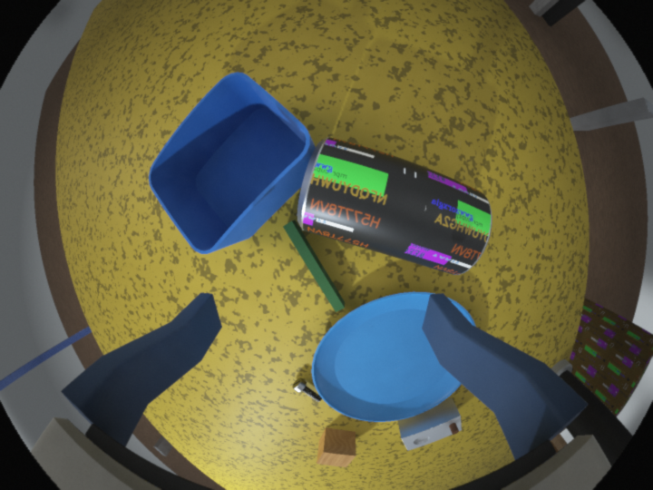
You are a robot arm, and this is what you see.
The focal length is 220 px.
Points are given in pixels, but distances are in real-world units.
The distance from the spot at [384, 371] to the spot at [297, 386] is 9.3 centimetres.
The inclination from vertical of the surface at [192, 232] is 0 degrees.
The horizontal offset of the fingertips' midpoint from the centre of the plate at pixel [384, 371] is 12.7 centimetres.
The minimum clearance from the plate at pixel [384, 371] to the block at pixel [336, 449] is 4.9 centimetres.
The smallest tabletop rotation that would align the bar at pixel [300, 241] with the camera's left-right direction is 60 degrees.
